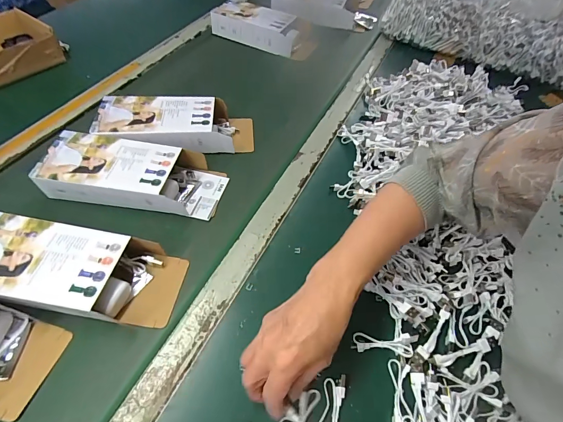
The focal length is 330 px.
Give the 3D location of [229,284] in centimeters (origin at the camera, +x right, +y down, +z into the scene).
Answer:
(-6.7, 9.5, 42.3)

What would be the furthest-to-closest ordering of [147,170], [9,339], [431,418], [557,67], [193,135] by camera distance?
[557,67] > [193,135] > [147,170] > [9,339] > [431,418]

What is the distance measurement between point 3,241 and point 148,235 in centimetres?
16.2

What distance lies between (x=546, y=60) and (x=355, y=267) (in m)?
0.72

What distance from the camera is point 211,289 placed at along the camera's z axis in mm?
420

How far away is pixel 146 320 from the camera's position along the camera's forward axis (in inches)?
15.56

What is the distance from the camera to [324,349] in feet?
0.98

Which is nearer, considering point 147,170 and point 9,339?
point 9,339

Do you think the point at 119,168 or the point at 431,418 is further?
the point at 119,168

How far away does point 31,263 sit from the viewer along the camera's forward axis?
38.0cm

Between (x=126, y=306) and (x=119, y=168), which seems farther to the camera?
(x=119, y=168)

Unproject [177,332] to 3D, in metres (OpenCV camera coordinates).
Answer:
(-0.122, 0.142, 0.386)

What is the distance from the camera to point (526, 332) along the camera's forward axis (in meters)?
0.25

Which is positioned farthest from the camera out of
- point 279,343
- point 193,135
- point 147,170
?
point 193,135

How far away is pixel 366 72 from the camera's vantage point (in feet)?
2.43

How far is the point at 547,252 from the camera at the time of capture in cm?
24.6

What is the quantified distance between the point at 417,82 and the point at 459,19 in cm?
26.3

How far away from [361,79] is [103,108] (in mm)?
509

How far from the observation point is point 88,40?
92.6 cm

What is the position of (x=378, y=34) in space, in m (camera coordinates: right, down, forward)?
(0.246, -0.447, 0.838)

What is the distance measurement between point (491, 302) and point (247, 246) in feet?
1.04

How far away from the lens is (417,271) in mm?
426

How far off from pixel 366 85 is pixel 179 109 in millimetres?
382
